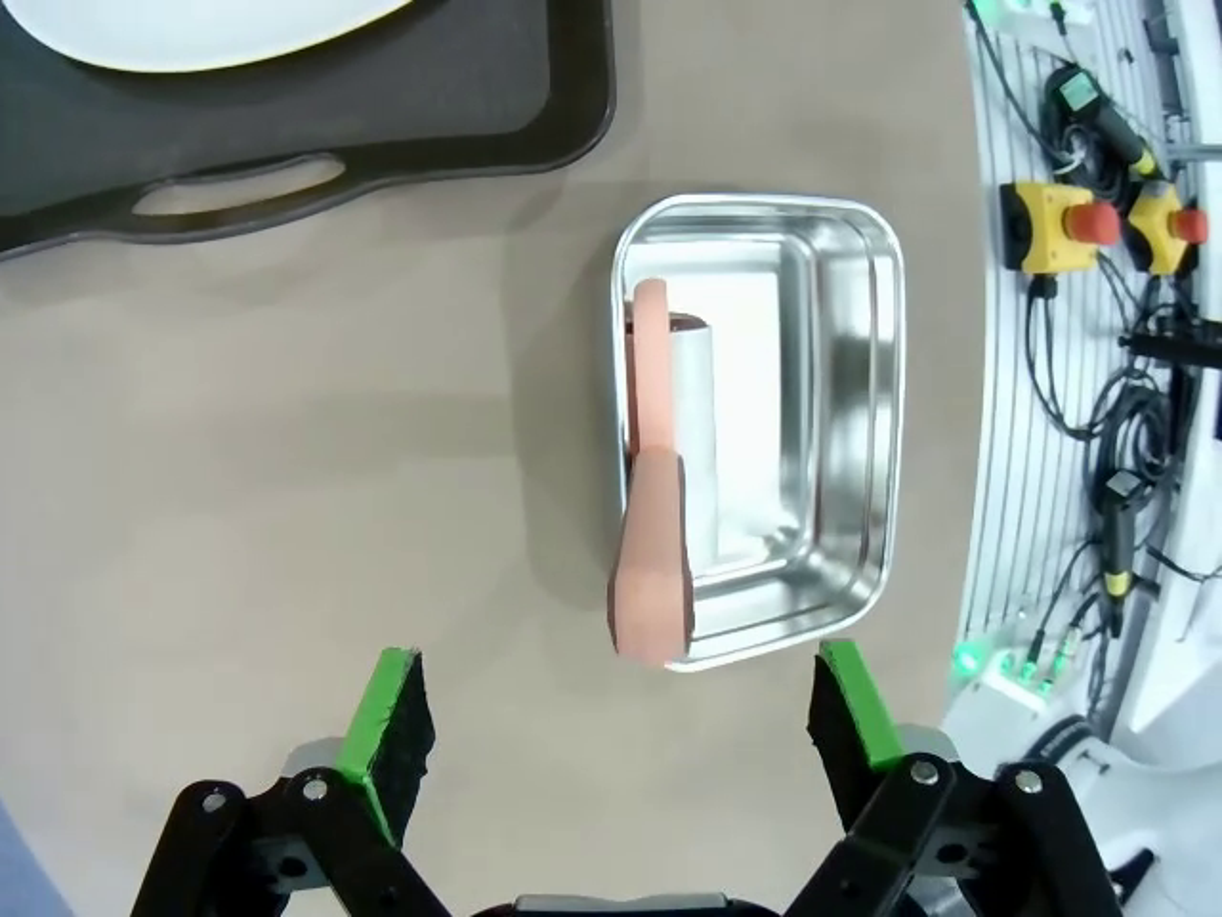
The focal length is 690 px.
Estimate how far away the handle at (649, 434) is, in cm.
23.2
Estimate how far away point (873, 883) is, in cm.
7.1
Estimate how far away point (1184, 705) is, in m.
0.915
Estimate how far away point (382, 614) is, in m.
0.289
